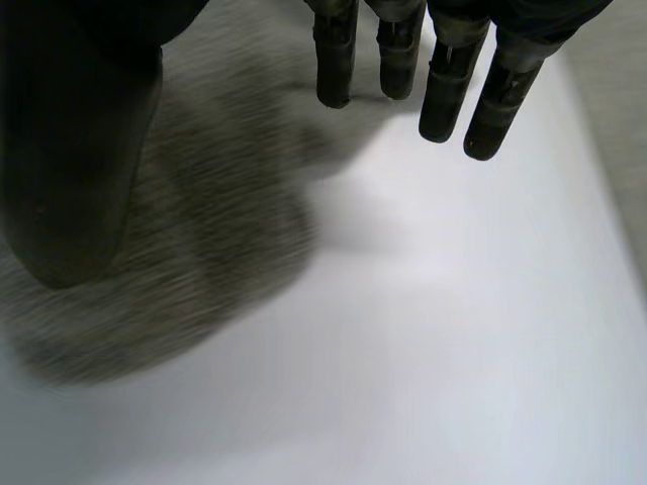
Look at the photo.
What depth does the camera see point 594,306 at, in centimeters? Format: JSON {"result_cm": 50.5}
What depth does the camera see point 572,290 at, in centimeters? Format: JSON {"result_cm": 48.7}
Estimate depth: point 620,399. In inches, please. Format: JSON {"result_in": 18.4}
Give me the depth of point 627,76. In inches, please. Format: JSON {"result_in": 24.4}
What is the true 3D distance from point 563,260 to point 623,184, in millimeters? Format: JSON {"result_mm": 233}
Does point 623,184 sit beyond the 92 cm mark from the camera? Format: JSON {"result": false}
